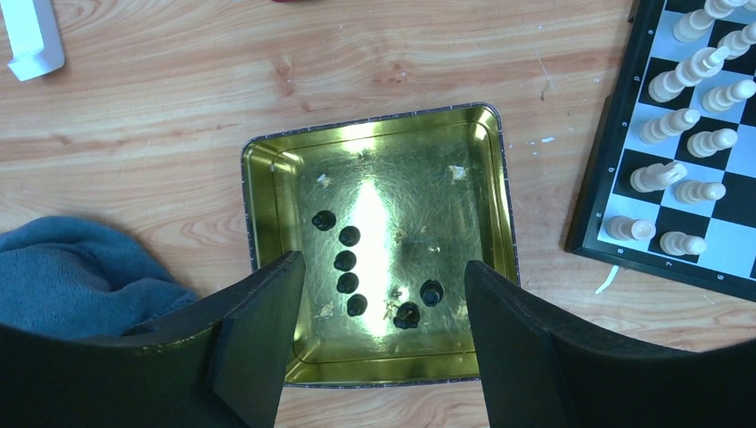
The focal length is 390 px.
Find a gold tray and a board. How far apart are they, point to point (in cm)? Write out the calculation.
Gold tray: at (405, 173), depth ≈ 29.1 cm
Board: at (720, 271), depth ≈ 24.9 cm
Offset across the image ≈ 21.6 cm
Depth offset = 29.1 − 24.9 = 4.2 cm
Distance = √(offset across the image² + depth offset²) = √(21.6² + 4.2²) = 22.0 cm
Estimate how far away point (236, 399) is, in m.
0.086
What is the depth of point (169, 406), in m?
0.061
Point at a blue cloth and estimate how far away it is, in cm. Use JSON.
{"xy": [85, 285], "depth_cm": 26.4}
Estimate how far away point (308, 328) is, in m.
0.302
